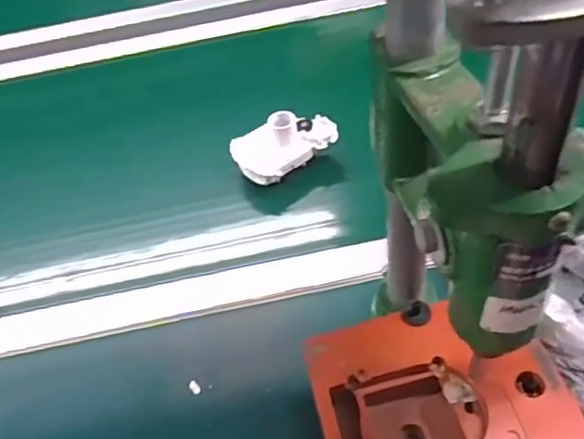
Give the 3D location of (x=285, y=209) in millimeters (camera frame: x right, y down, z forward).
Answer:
(-7, -10, 620)

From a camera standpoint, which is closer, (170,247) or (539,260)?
(539,260)

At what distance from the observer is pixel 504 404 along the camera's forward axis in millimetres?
362

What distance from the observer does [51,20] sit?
3.728ft

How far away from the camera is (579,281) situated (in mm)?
484

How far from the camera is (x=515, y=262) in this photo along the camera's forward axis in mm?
230

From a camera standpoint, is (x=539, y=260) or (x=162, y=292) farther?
(x=162, y=292)

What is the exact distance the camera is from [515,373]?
1.227ft

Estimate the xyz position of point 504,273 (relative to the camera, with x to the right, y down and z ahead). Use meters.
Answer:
(0.085, 0.022, 0.235)

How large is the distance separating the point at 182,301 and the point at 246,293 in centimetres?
7.8

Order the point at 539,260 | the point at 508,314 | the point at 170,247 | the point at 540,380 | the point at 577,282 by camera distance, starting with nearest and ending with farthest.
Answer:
the point at 539,260, the point at 508,314, the point at 540,380, the point at 577,282, the point at 170,247

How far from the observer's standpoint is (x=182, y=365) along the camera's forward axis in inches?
19.38

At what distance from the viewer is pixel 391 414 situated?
1.299 feet

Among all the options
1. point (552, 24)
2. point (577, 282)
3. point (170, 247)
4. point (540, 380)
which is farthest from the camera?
point (170, 247)

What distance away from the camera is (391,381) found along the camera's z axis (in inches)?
15.43

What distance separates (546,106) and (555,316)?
0.888ft

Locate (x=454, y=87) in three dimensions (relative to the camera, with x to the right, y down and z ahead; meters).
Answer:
(0.075, -0.060, 0.276)

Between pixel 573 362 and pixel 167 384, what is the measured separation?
308mm

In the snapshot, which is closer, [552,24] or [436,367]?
[552,24]

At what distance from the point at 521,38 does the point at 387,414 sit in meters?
0.293

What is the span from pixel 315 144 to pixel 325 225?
81mm

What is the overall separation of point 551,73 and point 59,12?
1128mm

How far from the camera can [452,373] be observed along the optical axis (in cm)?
38.4
